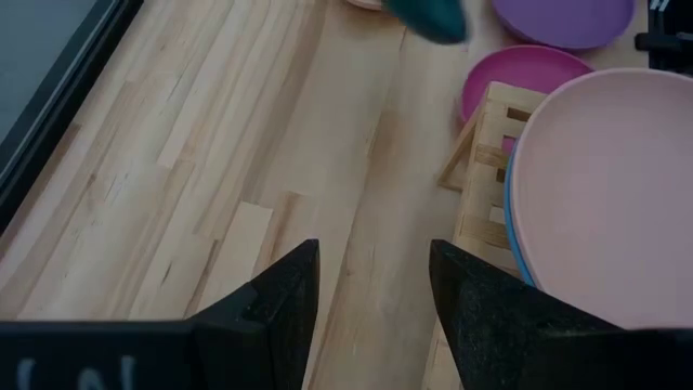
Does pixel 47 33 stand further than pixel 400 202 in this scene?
Yes

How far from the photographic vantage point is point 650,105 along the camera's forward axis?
22.4 centimetres

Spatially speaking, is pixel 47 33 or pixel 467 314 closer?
pixel 467 314

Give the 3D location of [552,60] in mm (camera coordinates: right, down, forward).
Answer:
(270, -183, 460)

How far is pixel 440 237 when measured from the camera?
39.9 centimetres

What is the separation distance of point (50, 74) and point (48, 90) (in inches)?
1.05

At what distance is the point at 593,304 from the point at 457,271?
14.4 cm

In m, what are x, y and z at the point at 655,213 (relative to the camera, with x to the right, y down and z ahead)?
(0.183, 0.009, 0.207)

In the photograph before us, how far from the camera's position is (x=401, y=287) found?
0.380 metres

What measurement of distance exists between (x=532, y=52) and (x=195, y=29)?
467mm

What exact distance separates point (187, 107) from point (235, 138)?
81 millimetres

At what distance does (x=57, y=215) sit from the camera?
407mm

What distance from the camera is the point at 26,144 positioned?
16.44 inches

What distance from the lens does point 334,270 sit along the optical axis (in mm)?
386

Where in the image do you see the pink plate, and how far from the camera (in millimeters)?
(606, 195), 208 millimeters

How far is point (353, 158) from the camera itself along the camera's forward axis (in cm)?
43.1

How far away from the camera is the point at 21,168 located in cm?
41.0

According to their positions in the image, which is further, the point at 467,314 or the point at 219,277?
the point at 219,277
